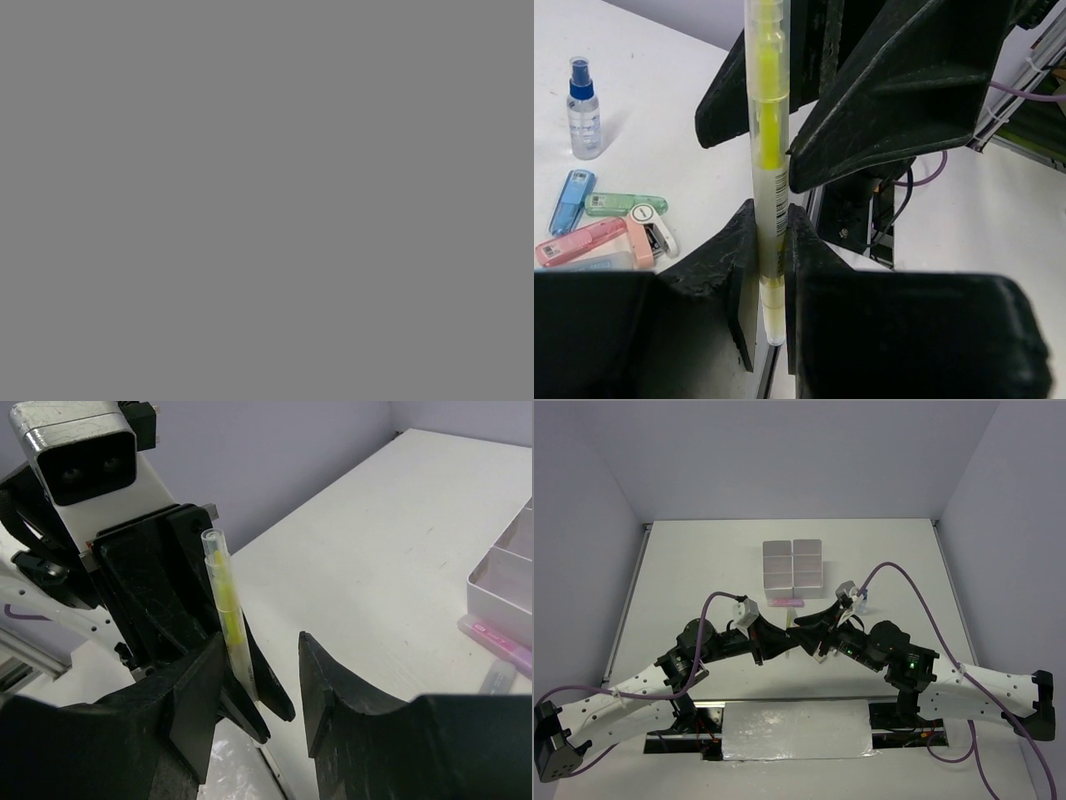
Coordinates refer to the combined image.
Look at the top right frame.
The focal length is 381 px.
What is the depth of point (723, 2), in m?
0.69
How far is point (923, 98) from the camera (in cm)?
13.1
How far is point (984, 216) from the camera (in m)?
0.63
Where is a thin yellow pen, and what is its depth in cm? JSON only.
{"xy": [767, 130], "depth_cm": 9.8}
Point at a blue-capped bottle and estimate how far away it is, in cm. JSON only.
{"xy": [582, 109], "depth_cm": 40.1}
